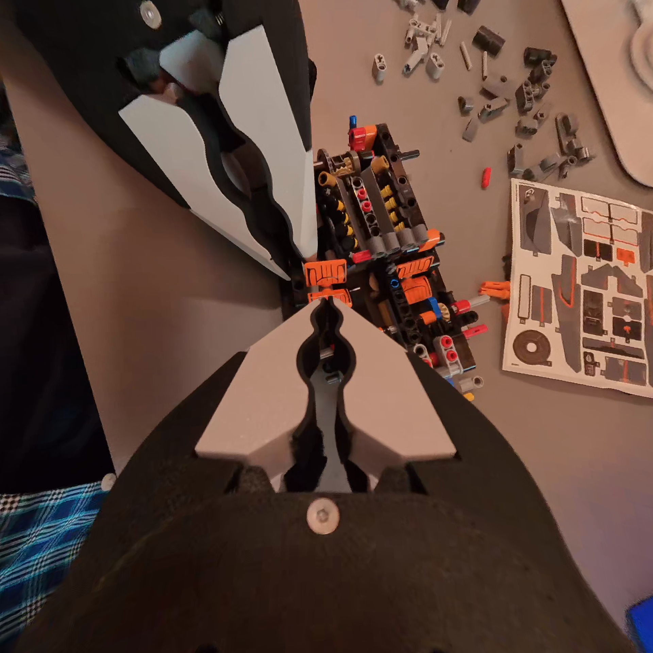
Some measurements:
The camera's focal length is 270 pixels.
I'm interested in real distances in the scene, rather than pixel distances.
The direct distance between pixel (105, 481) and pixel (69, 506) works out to 19 millimetres.
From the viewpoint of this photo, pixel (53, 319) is 162 millimetres away.
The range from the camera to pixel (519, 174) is 217 millimetres.
